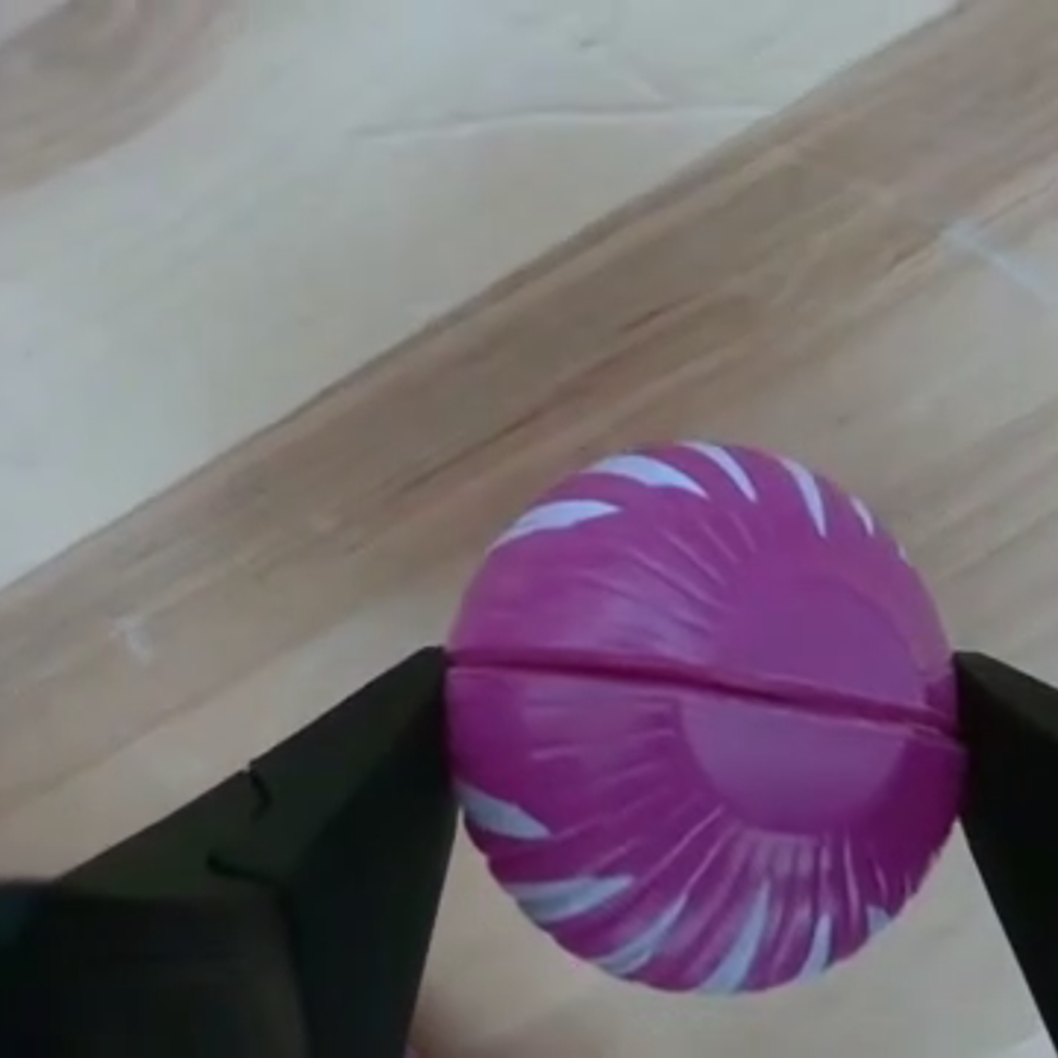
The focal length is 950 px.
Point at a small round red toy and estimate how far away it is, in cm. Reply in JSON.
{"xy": [706, 759], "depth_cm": 8.4}
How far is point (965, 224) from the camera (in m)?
0.111
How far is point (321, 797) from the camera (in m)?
0.070
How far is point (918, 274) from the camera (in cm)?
11.2
